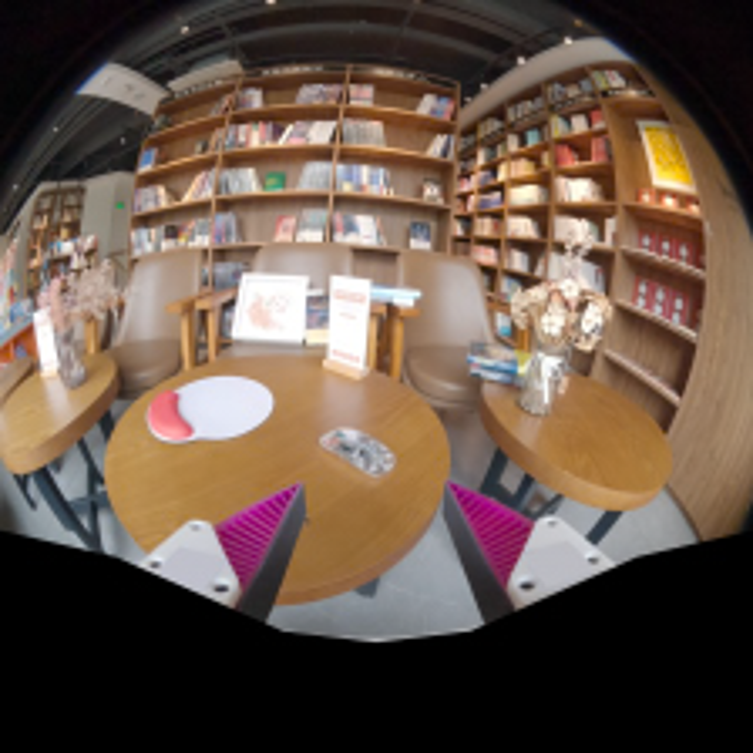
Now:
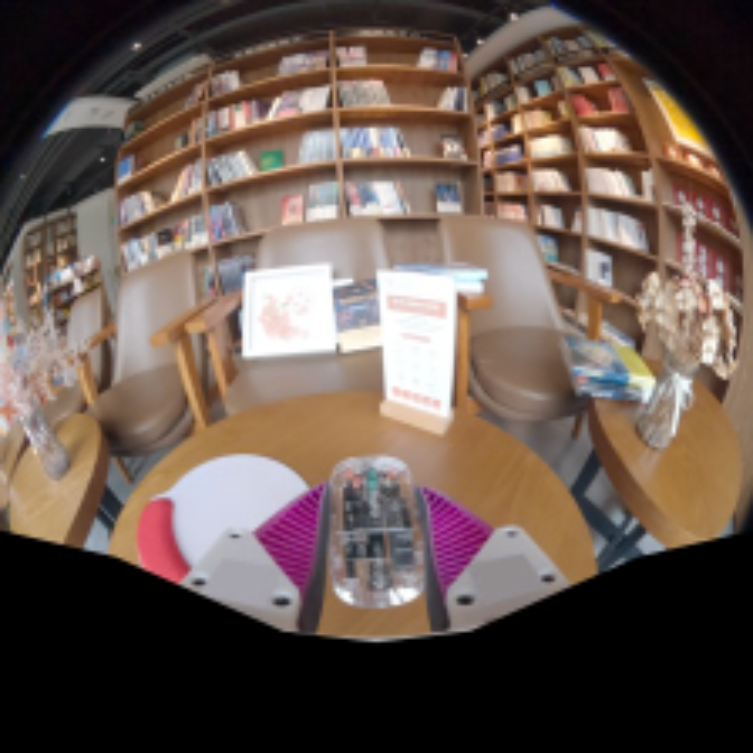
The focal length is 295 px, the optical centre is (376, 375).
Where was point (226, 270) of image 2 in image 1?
[220, 272]
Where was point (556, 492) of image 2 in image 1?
[426, 415]
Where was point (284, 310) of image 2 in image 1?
[267, 308]
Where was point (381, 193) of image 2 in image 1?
[362, 225]
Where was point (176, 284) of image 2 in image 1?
[184, 273]
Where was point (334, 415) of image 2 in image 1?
[293, 365]
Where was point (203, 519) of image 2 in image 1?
[199, 402]
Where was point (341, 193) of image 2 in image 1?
[328, 220]
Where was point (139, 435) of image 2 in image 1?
[139, 380]
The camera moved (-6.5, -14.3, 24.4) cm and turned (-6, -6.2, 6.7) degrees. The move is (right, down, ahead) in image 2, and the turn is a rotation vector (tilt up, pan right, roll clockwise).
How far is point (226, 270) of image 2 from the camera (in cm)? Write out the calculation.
Same point in image 1: (220, 272)
Lens distortion: too large to triangulate
Depth ~ 170.1 cm
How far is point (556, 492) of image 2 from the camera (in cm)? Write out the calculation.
Same point in image 1: (426, 415)
Lens distortion: too large to triangulate
Depth ~ 29.4 cm
